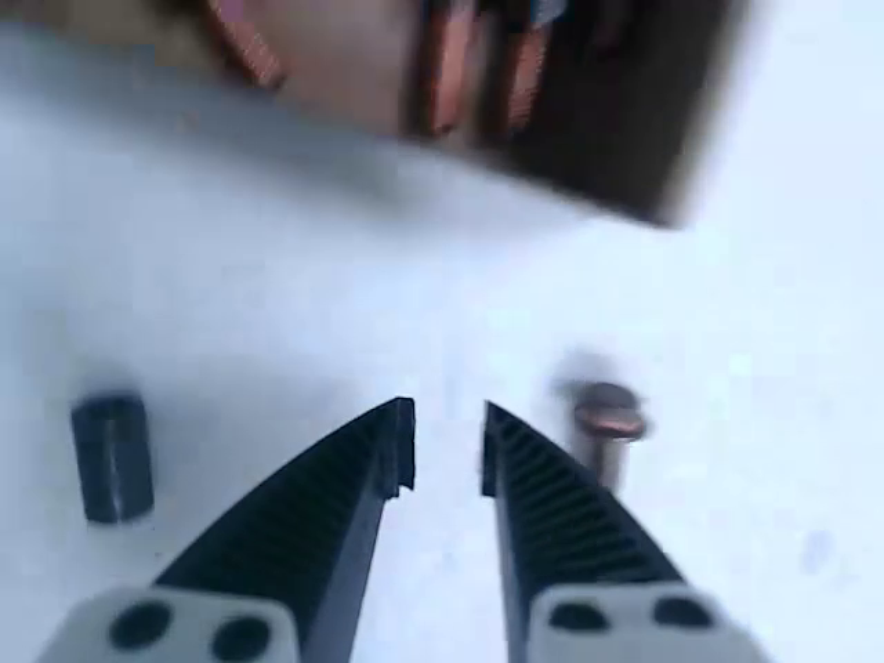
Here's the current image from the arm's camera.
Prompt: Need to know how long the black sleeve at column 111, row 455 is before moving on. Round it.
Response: Estimated 3 cm.

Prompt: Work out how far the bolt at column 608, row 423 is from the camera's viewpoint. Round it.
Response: Maybe 16 cm.

